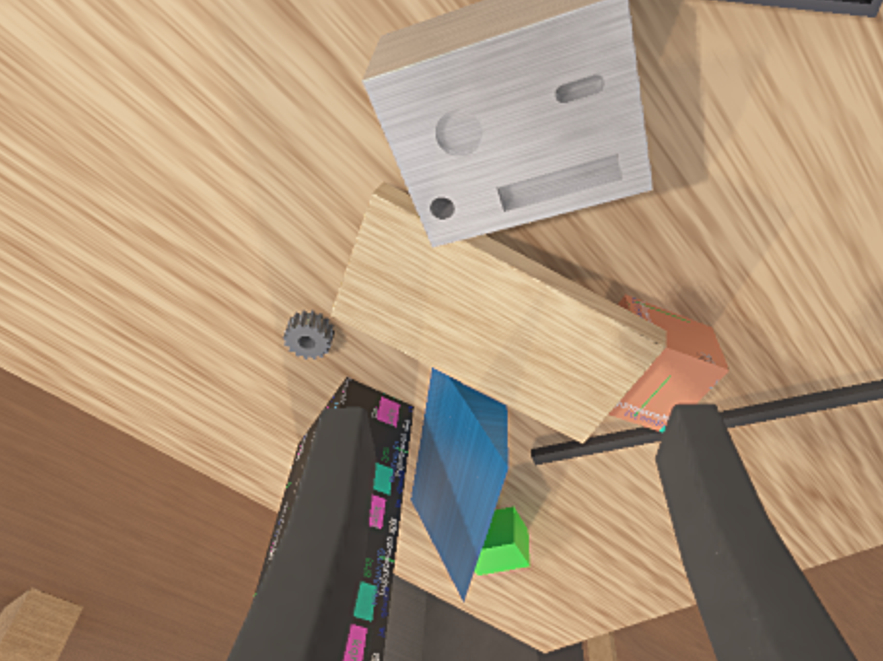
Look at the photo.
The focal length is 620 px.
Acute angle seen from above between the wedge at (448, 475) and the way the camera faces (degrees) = 3
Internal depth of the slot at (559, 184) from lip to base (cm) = 0.8
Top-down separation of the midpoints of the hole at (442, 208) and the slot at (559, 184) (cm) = 4.4
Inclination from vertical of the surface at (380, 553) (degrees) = 0
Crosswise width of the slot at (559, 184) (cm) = 1.0
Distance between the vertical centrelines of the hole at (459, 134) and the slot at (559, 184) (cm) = 4.0
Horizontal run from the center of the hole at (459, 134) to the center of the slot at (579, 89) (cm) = 4.2
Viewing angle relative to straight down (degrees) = 41
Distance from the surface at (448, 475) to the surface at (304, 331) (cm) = 12.1
